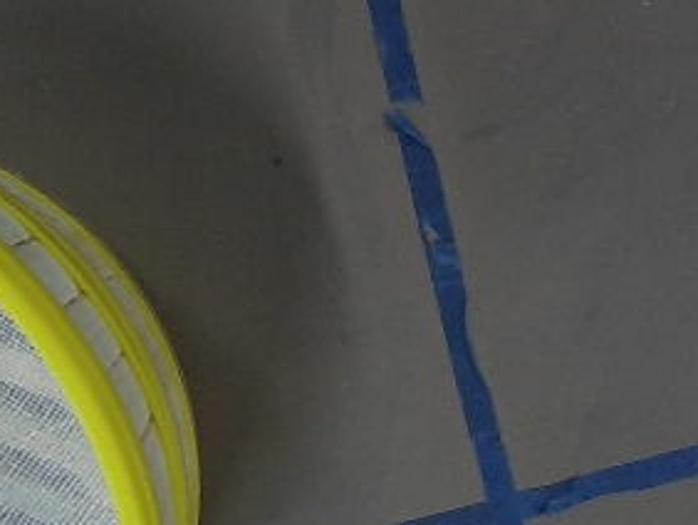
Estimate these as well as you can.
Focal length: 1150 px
| the surface at (152, 357) camera distance | 314 mm |
| the surface at (238, 8)-the surface at (21, 258) closer to camera | the surface at (21, 258) |
| distance the surface at (330, 251) to the surface at (152, 357) | 74 mm |
